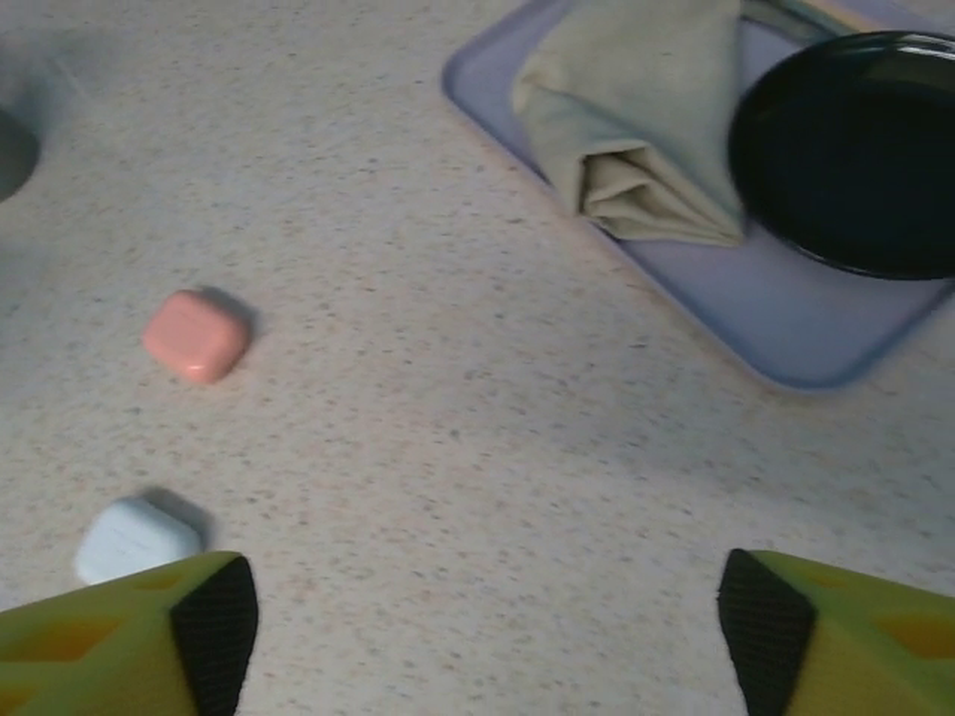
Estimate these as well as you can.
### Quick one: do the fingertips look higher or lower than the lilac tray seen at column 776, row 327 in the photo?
lower

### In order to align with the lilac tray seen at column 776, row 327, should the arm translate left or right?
right

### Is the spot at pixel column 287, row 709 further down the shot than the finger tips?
yes

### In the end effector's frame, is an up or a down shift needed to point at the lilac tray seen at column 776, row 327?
down

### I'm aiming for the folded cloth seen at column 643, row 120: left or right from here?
right

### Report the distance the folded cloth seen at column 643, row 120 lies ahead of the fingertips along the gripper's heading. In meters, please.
0.271

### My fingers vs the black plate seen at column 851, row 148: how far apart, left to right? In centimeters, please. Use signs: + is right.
19.1

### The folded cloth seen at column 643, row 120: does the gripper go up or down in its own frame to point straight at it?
up

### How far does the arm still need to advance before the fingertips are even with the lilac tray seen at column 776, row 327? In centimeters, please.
19.0

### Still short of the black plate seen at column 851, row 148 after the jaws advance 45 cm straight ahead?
no

